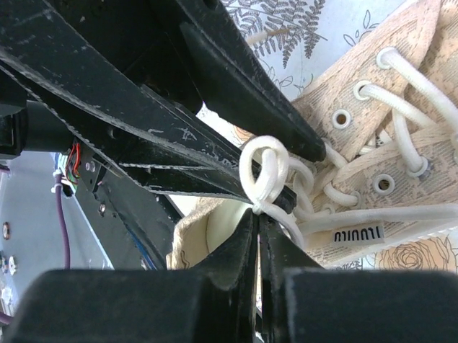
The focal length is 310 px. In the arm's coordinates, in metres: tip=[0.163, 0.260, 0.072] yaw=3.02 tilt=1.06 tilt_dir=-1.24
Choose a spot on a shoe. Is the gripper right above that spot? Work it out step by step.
Shoe: pixel (454, 68)
Spot straight below the gripper: (325, 206)
Error right in the picture ≈ 0.077 m
Error up in the picture ≈ 0.062 m
Picture right, in the arm's axes = (cos(yaw), sin(yaw)) = (cos(3.02), sin(3.02)) = (-0.993, 0.121)
Picture up, in the arm's axes = (-sin(yaw), cos(yaw)) = (-0.121, -0.993)
Move = error right × picture right + error up × picture up = 0.077 × (-0.993, 0.121) + 0.062 × (-0.121, -0.993) = (-0.084, -0.052) m
Goal = tip + move = (0.163, 0.260) + (-0.084, -0.052) = (0.079, 0.208) m
Distance to move = √((-0.084)² + (-0.052)²) = 0.099 m
Lined up (within 0.02 m)? 0.099 ≥ 0.02, so no
